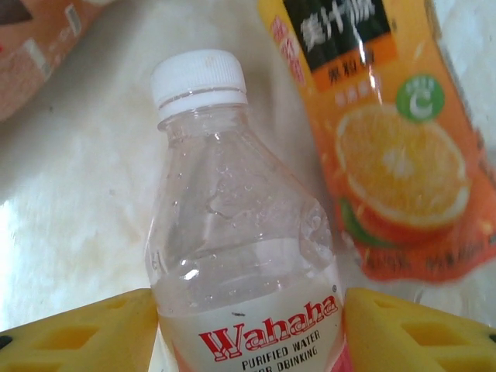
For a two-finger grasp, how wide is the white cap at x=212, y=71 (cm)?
1.7 centimetres
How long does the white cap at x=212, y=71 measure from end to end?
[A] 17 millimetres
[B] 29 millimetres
B
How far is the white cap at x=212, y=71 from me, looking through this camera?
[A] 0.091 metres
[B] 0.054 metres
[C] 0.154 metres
A
